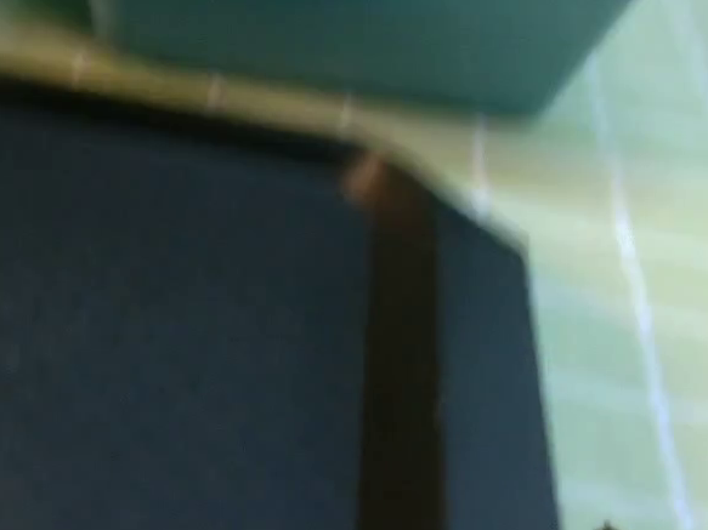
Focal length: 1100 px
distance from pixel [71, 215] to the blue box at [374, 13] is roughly 12.1 cm
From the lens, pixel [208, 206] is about 35.1 cm away.
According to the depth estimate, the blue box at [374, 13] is 37.3 cm from the camera.
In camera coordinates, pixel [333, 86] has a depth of 40.3 cm.
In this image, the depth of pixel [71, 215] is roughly 33.4 cm.
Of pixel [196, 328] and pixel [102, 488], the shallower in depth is pixel [102, 488].
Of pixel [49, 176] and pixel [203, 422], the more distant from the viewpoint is pixel [49, 176].
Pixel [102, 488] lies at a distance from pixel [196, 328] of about 6.3 cm.
